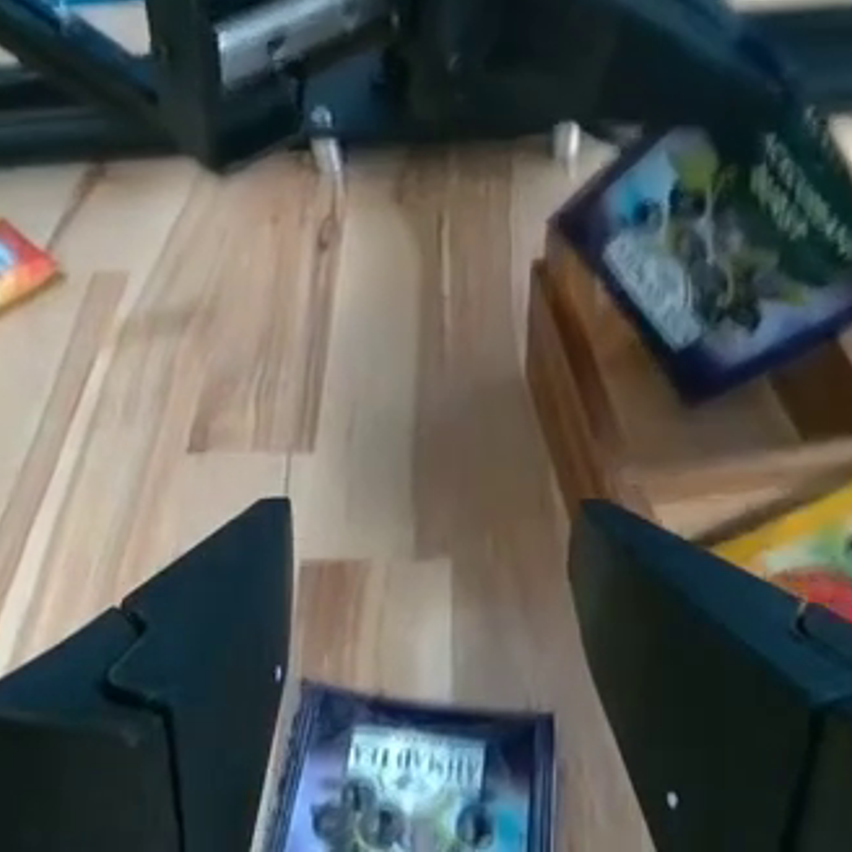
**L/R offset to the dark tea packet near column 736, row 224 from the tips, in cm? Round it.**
Right: 7 centimeters

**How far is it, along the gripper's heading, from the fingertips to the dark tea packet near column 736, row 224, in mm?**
95 millimeters

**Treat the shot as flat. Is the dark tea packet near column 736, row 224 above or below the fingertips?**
Above

